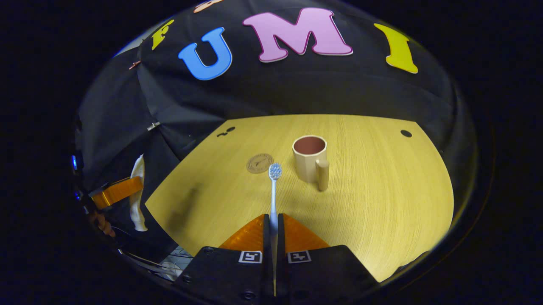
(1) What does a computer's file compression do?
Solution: It makes files take up less storage space by encoding their data more efficiently.
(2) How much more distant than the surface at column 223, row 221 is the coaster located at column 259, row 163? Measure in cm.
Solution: Approx. 14.3 cm
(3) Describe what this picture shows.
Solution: A gripper holds a toothbrush over a light wooden table with a mug and a small round coaster-like disc on it, with big colorful letters on a dark cloth behind.
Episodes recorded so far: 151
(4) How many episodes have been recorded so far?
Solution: 151 episodes
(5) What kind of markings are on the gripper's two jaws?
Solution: Black-and-white square markers
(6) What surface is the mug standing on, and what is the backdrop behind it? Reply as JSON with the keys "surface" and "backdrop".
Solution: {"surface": "light wooden table", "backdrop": "dark cloth with colorful letters"}
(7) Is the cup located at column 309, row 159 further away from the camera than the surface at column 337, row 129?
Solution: No
